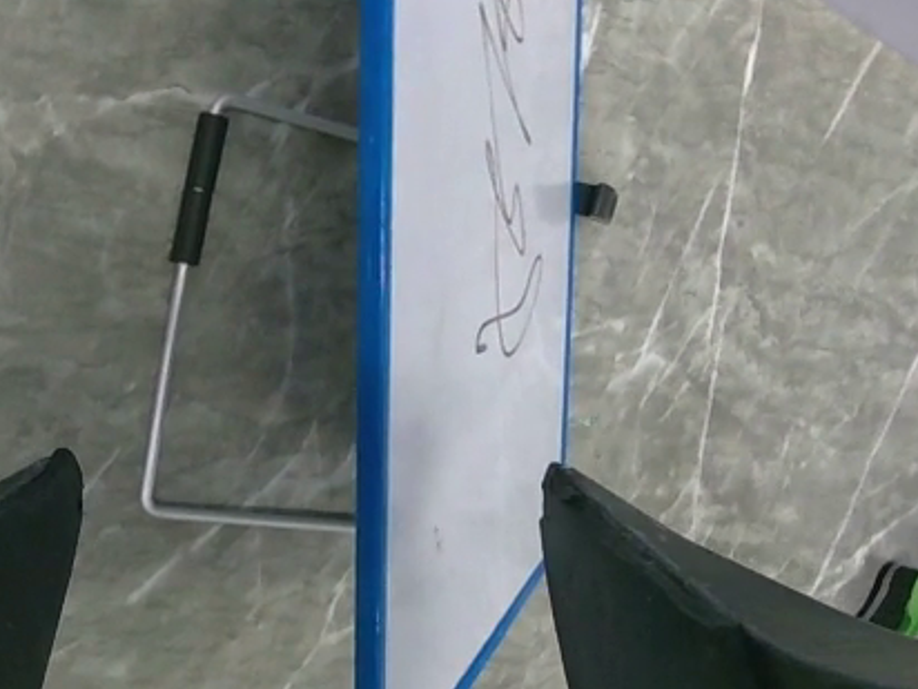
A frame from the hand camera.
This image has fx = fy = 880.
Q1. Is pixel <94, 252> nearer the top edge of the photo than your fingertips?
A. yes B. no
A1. A

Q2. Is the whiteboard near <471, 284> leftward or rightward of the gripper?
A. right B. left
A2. A

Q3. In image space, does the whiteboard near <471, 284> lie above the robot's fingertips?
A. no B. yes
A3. B

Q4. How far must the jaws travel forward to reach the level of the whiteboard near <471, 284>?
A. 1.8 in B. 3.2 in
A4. B

